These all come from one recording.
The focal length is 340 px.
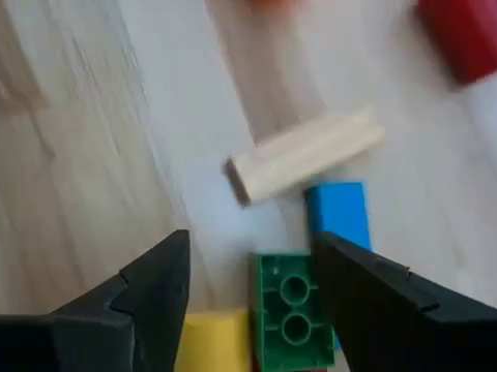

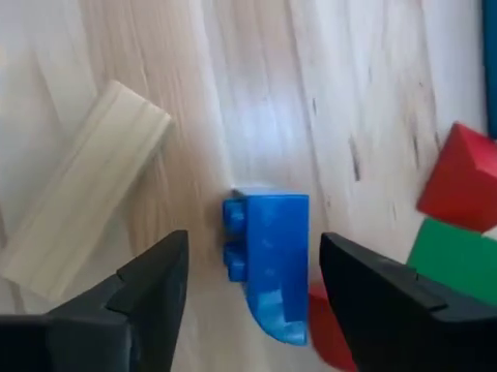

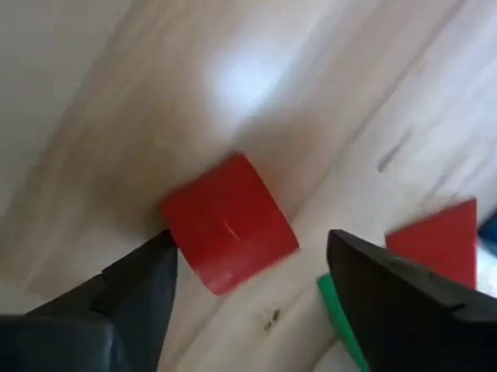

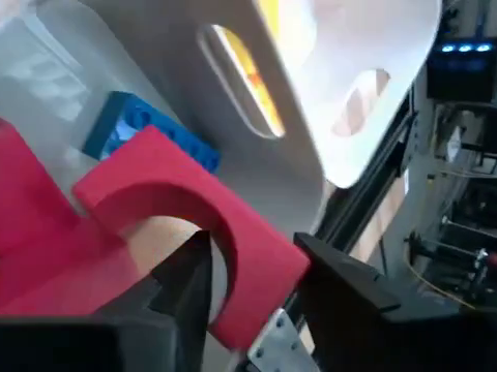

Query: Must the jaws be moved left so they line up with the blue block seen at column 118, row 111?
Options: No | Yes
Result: Yes
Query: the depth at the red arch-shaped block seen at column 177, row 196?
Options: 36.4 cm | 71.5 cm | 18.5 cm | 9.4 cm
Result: 9.4 cm
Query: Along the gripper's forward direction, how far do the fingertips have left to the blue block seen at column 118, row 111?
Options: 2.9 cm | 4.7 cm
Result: 4.7 cm
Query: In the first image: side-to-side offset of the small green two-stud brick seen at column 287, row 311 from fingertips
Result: 1.6 cm to the right
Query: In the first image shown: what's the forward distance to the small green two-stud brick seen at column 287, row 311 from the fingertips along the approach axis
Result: 1.6 cm
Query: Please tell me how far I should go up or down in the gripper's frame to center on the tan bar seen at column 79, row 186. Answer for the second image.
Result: 1.7 cm up
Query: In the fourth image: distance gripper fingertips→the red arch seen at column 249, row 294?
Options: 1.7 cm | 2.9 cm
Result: 2.9 cm
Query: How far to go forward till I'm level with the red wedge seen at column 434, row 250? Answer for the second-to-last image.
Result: 1.1 cm
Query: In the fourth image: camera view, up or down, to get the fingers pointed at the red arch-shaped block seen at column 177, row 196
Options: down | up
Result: up
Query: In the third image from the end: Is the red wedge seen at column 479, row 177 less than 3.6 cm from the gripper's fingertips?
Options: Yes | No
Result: No
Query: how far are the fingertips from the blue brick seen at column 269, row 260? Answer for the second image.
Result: 1.3 cm
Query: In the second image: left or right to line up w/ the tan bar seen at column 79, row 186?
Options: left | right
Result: left
